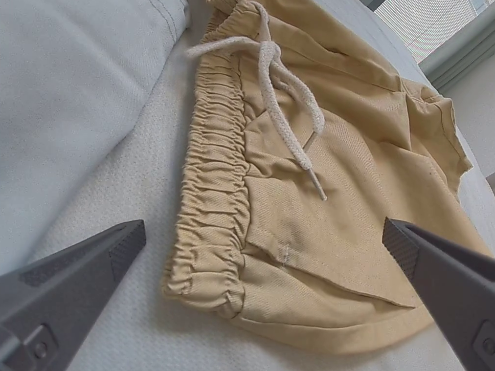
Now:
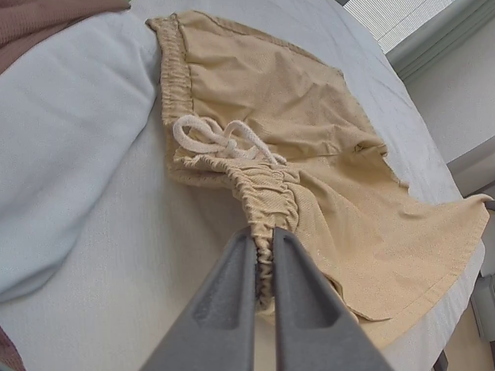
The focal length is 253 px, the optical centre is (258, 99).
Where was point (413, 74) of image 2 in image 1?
[441, 87]
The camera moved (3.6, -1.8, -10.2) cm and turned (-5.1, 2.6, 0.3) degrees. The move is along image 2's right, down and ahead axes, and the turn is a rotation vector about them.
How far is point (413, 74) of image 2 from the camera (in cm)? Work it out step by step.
In image 1: (441, 87)
Lens distortion: too large to triangulate
Estimated depth ≈ 191.2 cm
